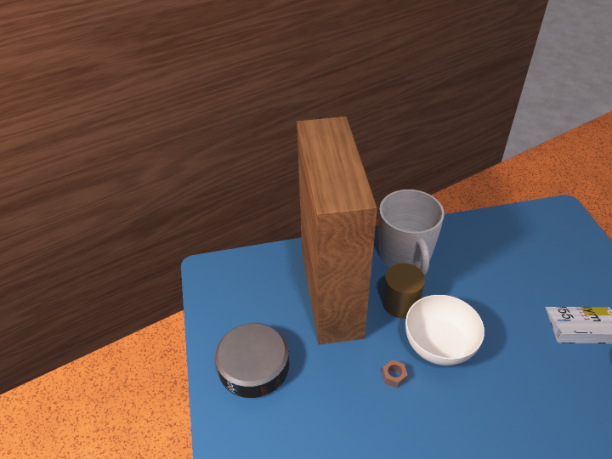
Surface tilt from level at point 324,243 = 90 degrees
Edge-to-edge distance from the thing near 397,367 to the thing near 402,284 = 0.07 metres
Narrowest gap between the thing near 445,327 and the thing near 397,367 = 0.02 metres
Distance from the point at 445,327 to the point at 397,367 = 0.09 metres
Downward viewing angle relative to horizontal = 45 degrees
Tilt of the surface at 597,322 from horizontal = 20 degrees
